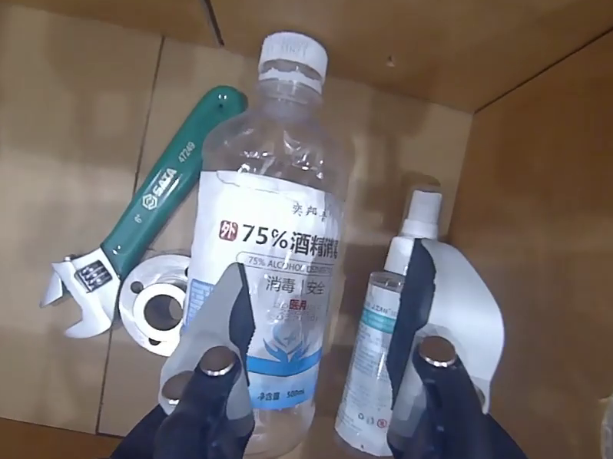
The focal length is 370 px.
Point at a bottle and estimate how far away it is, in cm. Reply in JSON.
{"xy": [362, 416], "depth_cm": 18.1}
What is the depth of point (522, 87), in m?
0.15
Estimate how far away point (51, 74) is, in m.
0.18
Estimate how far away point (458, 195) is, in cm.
20.7
